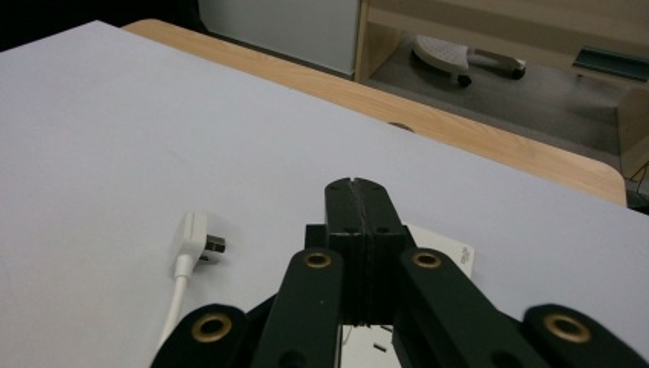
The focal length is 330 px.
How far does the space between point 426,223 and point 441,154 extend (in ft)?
0.329

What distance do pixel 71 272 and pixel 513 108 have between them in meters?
1.763

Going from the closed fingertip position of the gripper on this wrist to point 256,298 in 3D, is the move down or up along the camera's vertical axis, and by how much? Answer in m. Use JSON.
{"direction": "down", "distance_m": 0.075}

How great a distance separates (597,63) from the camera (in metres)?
1.128

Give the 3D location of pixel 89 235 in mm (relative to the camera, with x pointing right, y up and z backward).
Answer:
(-190, -42, -268)

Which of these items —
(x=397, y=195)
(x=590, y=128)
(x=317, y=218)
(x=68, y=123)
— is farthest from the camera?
(x=590, y=128)

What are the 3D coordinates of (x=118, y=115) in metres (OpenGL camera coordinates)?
(-0.237, 0.078, -0.382)

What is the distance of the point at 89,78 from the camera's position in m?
0.436

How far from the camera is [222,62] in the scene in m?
0.520

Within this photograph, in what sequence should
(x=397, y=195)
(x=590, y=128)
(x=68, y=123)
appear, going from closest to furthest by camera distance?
(x=397, y=195)
(x=68, y=123)
(x=590, y=128)

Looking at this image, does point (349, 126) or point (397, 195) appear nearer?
point (397, 195)

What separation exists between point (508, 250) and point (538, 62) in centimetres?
123.1

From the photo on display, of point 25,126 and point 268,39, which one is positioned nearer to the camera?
point 25,126

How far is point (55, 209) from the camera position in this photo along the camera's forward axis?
284 millimetres

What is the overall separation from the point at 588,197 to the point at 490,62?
1.804 m

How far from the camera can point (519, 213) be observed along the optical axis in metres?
0.302

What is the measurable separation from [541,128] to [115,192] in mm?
1658

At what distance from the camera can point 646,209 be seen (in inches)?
39.43

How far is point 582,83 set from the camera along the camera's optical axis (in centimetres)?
176.6

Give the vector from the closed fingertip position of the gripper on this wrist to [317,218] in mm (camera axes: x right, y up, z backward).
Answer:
(-14, -24, -178)

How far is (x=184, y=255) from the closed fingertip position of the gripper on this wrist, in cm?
16.2

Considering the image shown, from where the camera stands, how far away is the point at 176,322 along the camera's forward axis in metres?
0.196

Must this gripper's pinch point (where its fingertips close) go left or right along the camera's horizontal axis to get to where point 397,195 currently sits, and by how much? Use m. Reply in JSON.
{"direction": "right", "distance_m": 0.060}

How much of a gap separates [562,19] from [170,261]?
1379 mm

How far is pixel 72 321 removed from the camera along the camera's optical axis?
0.724 feet

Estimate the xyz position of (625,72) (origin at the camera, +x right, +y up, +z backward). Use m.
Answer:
(1.009, 0.371, -1.108)

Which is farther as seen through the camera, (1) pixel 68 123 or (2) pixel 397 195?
(1) pixel 68 123
